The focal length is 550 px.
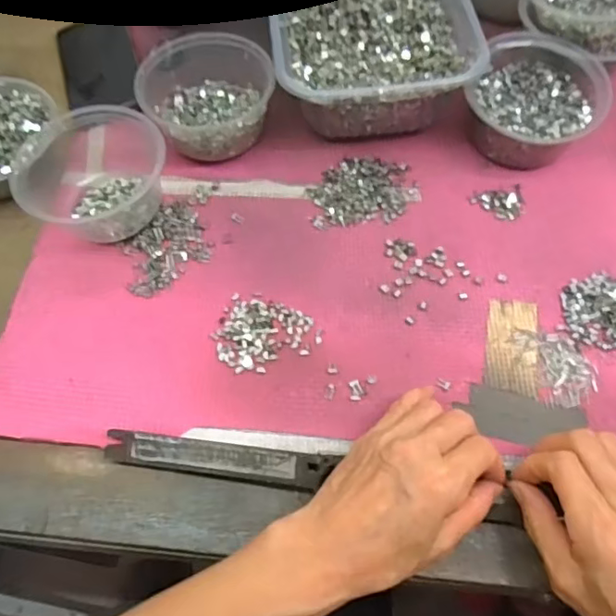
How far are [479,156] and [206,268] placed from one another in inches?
10.16

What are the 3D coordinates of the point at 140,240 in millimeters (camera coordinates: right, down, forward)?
(-137, -56, 452)

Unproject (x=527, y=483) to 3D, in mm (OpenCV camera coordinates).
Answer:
(132, 105, 332)

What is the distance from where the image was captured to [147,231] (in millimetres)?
456

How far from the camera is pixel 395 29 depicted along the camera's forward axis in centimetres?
51.2

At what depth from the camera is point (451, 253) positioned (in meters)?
0.44

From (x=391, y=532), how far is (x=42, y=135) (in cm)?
40.9

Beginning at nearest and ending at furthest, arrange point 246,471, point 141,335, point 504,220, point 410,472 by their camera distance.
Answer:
point 410,472 → point 246,471 → point 141,335 → point 504,220

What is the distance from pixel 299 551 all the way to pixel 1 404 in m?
0.24

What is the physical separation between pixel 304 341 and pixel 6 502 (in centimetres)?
22.8

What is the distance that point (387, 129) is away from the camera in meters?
0.49

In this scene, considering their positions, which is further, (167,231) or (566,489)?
(167,231)

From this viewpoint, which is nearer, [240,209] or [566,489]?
[566,489]

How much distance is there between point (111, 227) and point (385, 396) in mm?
258

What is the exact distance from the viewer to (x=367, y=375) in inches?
15.52

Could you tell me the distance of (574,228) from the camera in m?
0.45

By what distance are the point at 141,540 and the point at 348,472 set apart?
15.0 centimetres

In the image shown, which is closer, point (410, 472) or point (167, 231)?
point (410, 472)

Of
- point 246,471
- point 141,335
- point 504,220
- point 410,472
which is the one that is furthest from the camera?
point 504,220

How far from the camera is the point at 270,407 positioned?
390mm

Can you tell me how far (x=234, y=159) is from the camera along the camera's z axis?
49.8cm

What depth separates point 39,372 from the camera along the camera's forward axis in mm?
396

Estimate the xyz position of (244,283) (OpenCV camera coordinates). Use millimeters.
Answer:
(-50, -19, 435)
